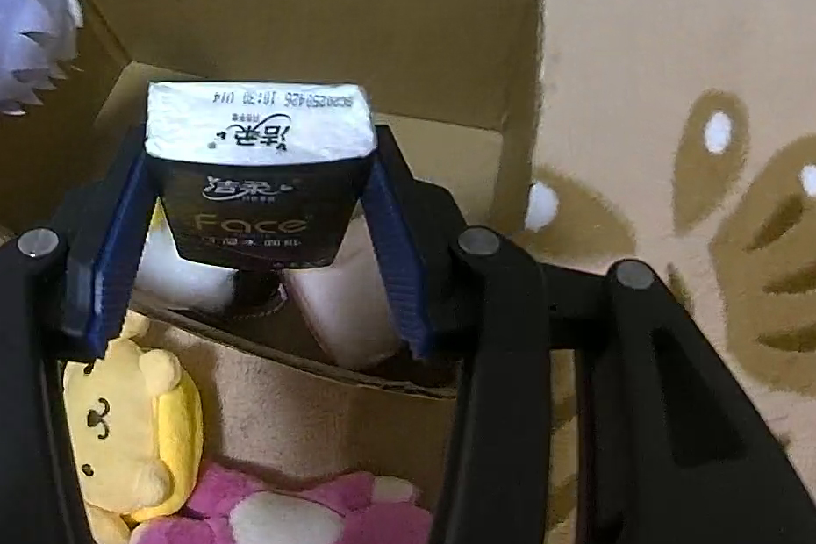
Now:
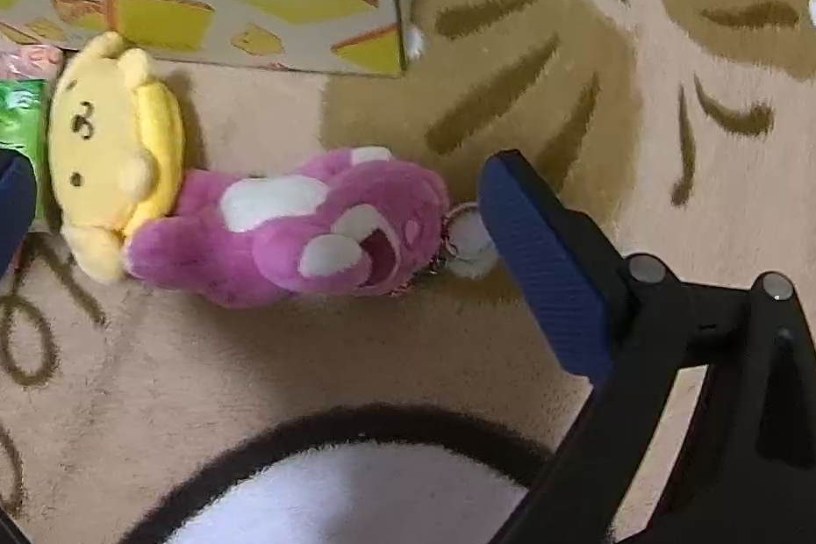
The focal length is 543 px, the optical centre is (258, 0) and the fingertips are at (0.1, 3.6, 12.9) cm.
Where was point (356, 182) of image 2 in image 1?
[373, 526]
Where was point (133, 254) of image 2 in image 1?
out of view
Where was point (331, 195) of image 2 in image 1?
[343, 537]
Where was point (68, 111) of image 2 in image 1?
[83, 402]
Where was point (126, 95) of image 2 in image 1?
[146, 402]
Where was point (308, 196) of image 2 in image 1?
[320, 534]
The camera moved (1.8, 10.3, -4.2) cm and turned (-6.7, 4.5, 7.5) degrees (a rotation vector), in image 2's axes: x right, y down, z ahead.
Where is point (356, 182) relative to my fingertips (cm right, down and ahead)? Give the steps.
Same point in image 1: (373, 526)
Lens distortion: too large to triangulate
Estimated depth ≈ 18.4 cm
Right of the camera ≈ 3.5 cm
Down from the camera ≈ 6.5 cm
Offset = (right, down, depth) − fingertips = (3.5, 6.5, 18.4) − (0.1, 3.6, 12.9) = (3.4, 2.9, 5.5) cm
Would the fingertips close on that exact spot? no
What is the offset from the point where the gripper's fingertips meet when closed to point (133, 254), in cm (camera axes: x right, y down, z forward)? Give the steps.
Same point in image 1: out of view, so can't triangulate
Estimated depth ≈ 18.1 cm
Right of the camera ≈ -4.6 cm
Down from the camera ≈ 9.4 cm
Offset = (right, down, depth) − fingertips = (-4.6, 9.4, 18.1) − (0.1, 3.6, 12.9) = (-4.7, 5.8, 5.2) cm
Would the fingertips close on that exact spot? no
